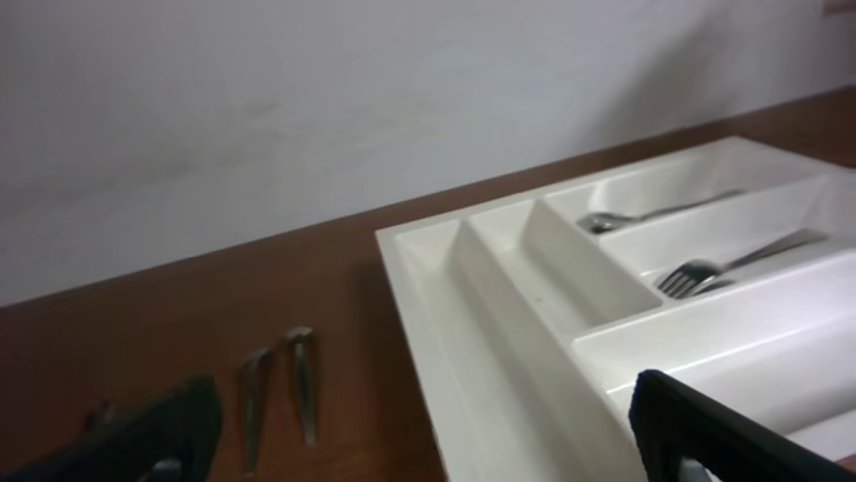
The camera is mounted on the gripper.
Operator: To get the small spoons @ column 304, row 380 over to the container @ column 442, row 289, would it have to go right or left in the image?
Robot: right
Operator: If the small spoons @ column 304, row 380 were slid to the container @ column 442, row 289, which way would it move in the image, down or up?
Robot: up
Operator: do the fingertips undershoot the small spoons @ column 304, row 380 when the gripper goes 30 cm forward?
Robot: no
